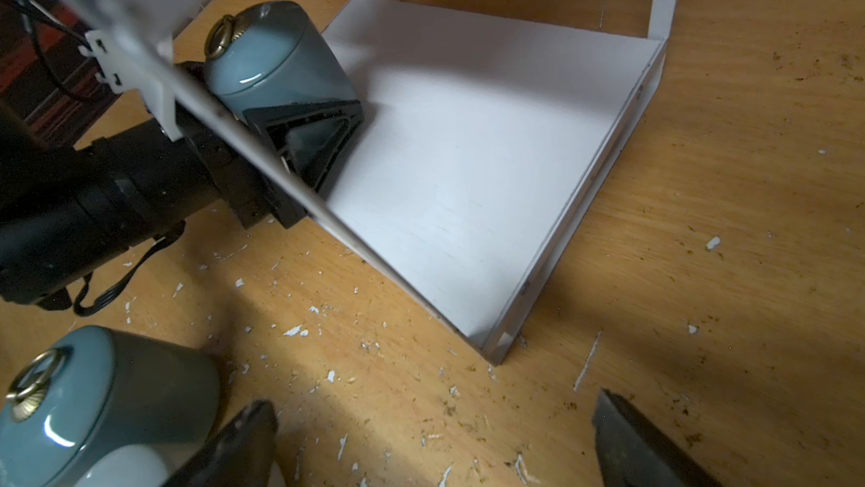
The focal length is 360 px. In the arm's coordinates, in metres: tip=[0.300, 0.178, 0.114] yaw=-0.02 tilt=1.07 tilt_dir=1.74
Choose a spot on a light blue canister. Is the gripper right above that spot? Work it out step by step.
Light blue canister: pixel (272, 53)
Going straight down, the gripper lands at: (498, 439)
Gap right in the image ≈ -0.094 m
Gap up in the image ≈ 0.175 m
Image right, in the arm's axes = (cos(yaw), sin(yaw)) = (cos(-0.02), sin(-0.02)) = (1.000, -0.020)
Image up, in the arm's axes = (-sin(yaw), cos(yaw)) = (0.020, 1.000)
Move = gap right × image right + gap up × image up = -0.094 × (1.000, -0.020) + 0.175 × (0.020, 1.000) = (-0.090, 0.177) m
New position = tip + move = (0.300, 0.178) + (-0.090, 0.177) = (0.210, 0.355) m
Distance to move = √((-0.090)² + 0.177²) = 0.199 m
Lined up (within 0.02 m)? 0.199 ≥ 0.02, so no
